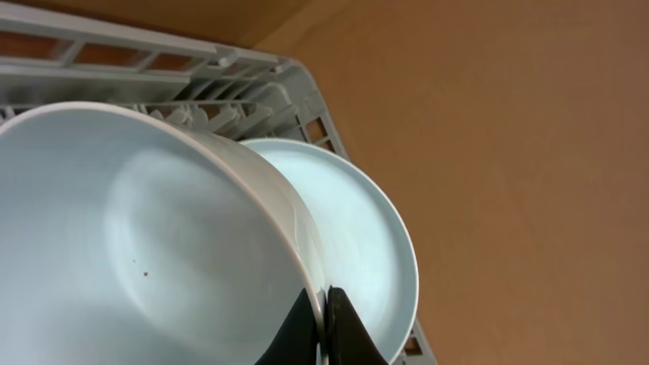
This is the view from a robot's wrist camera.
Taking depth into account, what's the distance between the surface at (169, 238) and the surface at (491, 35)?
about 353 mm
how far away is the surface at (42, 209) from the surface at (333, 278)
about 163 mm
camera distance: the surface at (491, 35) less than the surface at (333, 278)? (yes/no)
no
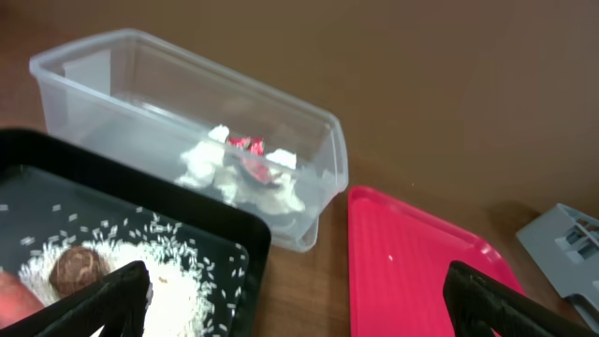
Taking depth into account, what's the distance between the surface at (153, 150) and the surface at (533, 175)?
about 735 mm
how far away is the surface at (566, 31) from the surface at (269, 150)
about 524 mm
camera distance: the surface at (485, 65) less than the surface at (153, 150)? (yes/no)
no
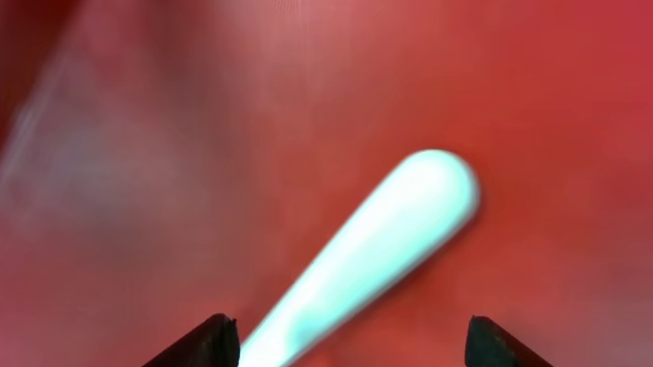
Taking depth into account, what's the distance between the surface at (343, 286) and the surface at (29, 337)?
about 132 mm
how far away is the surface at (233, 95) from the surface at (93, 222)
about 71 mm
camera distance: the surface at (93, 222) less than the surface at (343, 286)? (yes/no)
no
